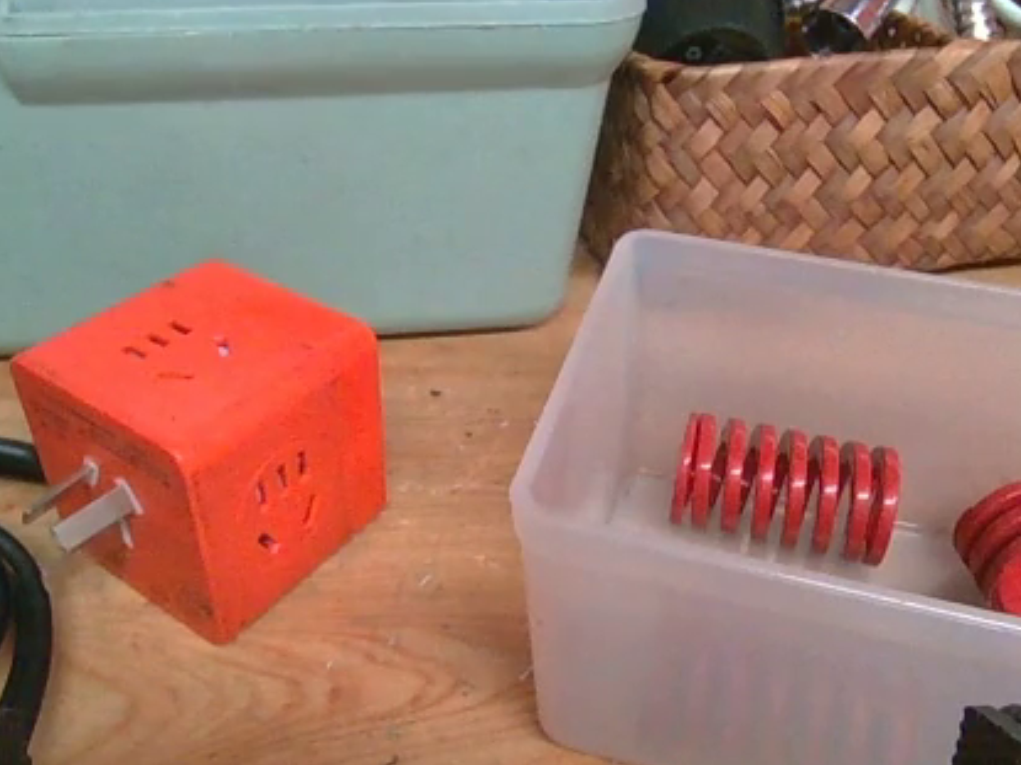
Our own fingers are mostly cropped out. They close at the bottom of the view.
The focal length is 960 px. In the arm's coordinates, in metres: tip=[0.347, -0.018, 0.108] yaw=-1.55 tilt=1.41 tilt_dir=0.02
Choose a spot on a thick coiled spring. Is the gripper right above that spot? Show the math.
Thick coiled spring: at (835, 490)
Spot straight below the gripper: below the picture
Gap right in the picture ≈ 0.081 m
Gap up in the picture ≈ 0.117 m
Picture right, in the arm's axes = (cos(yaw), sin(yaw)) = (cos(-1.55), sin(-1.55)) = (0.021, -1.000)
Picture up, in the arm's axes = (-sin(yaw), cos(yaw)) = (1.000, 0.021)
Move = gap right × picture right + gap up × picture up = 0.081 × (0.021, -1.000) + 0.117 × (1.000, 0.021) = (0.119, -0.079) m
Target = tip + move = (0.347, -0.018) + (0.119, -0.079) = (0.466, -0.097) m
Distance to move = √(0.119² + (-0.079)²) = 0.143 m
Lined up (within 0.02 m)? 0.143 ≥ 0.02, so no
